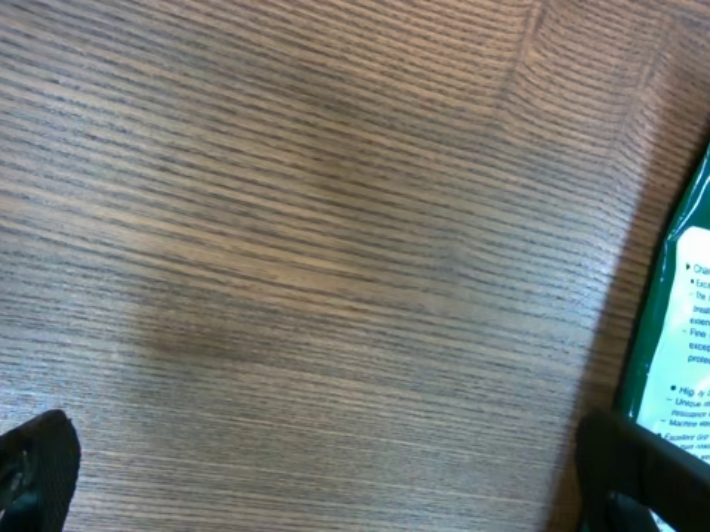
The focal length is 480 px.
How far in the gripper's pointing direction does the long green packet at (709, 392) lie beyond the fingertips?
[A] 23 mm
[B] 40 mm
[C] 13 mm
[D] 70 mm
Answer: B
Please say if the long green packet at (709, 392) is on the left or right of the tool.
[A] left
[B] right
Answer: B
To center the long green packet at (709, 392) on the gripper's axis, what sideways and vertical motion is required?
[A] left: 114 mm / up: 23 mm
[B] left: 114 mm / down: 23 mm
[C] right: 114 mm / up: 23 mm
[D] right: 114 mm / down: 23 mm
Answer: D
